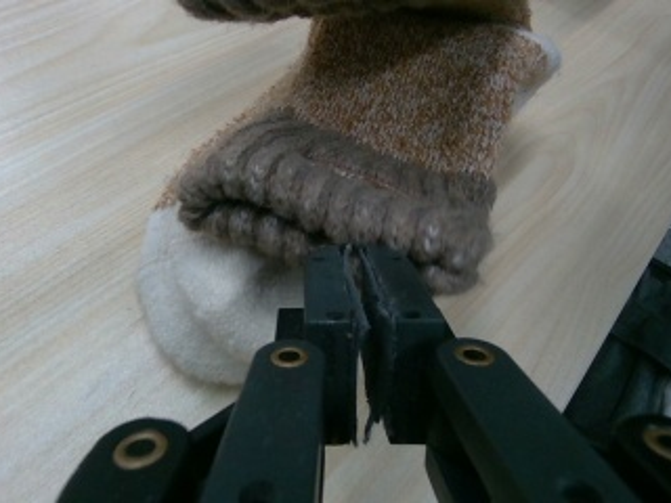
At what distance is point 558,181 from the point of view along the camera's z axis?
8.93 inches

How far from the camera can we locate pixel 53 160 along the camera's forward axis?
175 millimetres

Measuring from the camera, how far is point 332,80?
0.153 metres

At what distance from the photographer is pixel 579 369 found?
6.80 inches

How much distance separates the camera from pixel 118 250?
161 millimetres

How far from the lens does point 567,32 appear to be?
307mm

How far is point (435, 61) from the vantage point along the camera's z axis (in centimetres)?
15.3

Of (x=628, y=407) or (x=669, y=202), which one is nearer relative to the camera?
(x=669, y=202)

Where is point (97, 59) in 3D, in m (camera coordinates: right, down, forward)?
(-0.112, -0.091, 0.209)

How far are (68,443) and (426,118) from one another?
0.145m

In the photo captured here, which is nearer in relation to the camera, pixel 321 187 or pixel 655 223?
pixel 321 187

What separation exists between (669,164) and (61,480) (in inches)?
12.14

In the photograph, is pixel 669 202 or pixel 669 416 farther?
pixel 669 416

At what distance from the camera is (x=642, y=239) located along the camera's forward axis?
21.7 cm

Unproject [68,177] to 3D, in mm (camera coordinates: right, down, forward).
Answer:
(-104, -29, 172)

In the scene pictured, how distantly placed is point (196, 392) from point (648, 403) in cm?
25.3

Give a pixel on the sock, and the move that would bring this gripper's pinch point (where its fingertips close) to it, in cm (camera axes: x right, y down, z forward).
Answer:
(376, 116), offset (0.8, -5.1, 3.4)

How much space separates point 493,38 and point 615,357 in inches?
8.29
